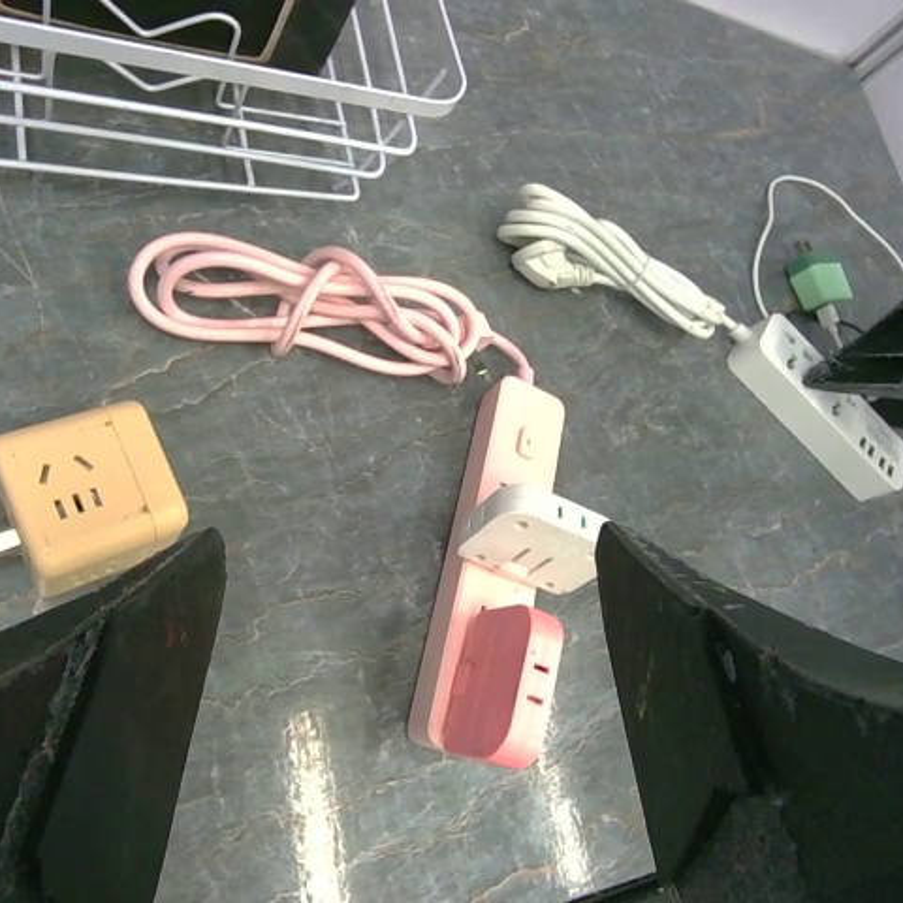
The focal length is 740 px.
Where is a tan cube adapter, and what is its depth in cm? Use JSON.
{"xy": [87, 484], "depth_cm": 27.0}
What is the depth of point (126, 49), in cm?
28.0
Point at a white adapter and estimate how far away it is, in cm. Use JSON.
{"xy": [847, 437], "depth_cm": 53.3}
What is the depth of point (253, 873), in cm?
30.2
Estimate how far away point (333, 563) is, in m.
0.362
